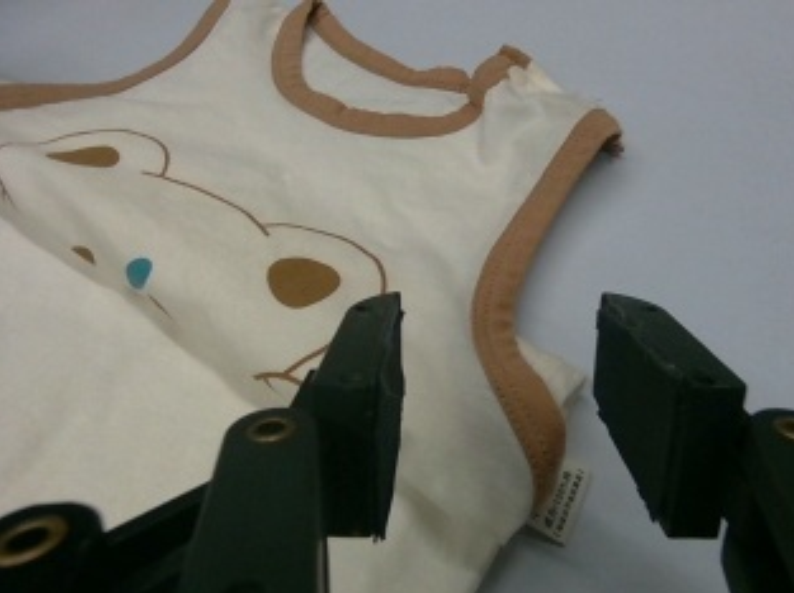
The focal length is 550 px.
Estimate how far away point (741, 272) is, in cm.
16.7
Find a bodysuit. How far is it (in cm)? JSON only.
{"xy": [272, 181], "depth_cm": 20.5}
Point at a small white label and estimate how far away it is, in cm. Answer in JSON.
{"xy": [554, 520], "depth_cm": 13.0}
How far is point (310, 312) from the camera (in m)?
0.155
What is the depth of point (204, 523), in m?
0.053
